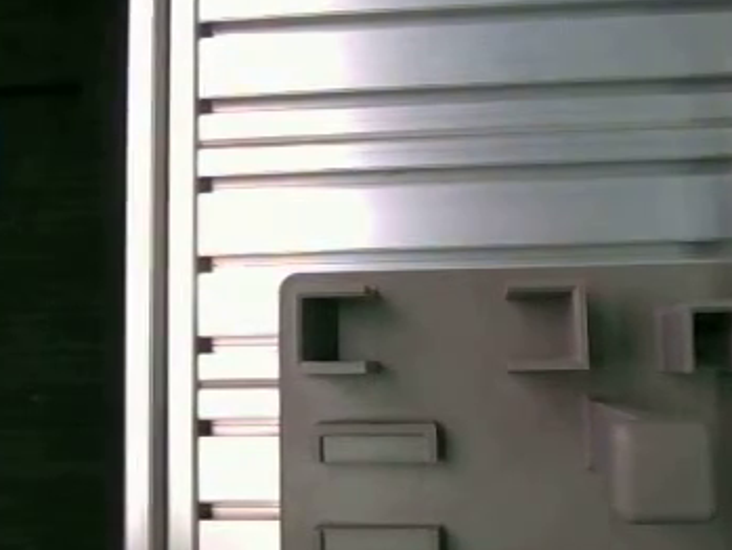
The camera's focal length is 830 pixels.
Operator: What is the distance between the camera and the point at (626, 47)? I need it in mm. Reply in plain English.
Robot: The camera sees the point at (626, 47) at a depth of 391 millimetres.
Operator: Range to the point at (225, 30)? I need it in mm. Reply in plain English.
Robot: Along the camera's viewing axis, the point at (225, 30) is 419 millimetres out.
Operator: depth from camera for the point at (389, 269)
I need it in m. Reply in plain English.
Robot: The camera is separated from the point at (389, 269) by 0.394 metres.
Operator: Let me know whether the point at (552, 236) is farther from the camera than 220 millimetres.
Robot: yes
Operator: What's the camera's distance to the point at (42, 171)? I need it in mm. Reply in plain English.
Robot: The point at (42, 171) is at a depth of 1400 millimetres.
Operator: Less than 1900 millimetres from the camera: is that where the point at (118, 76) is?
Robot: yes
